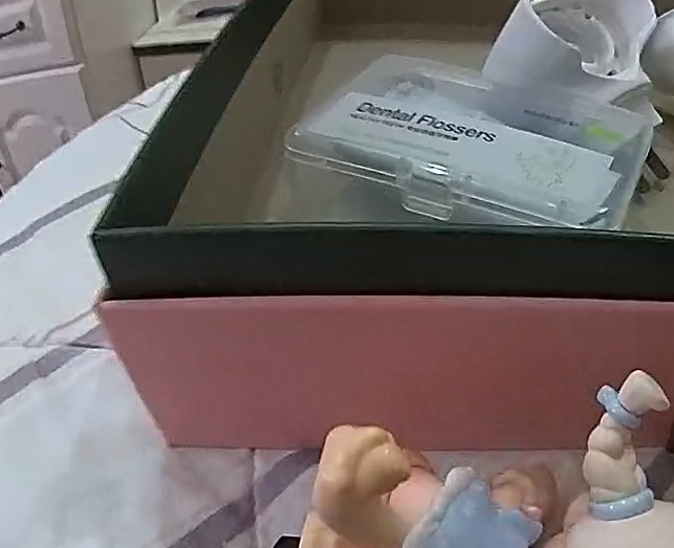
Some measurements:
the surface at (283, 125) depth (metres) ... 0.223
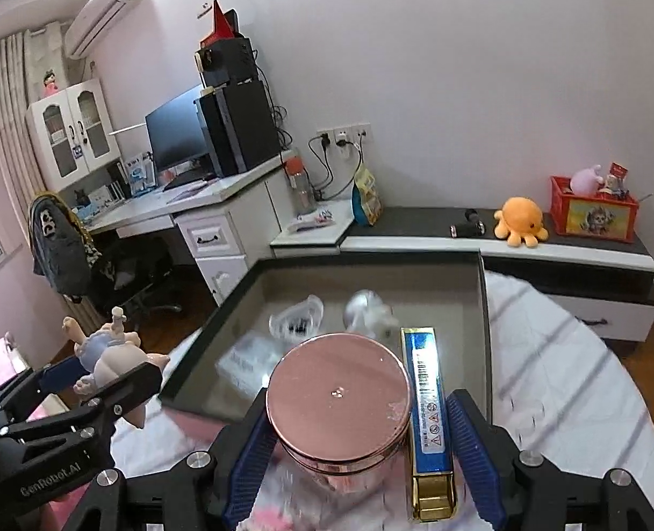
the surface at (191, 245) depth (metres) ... 1.310
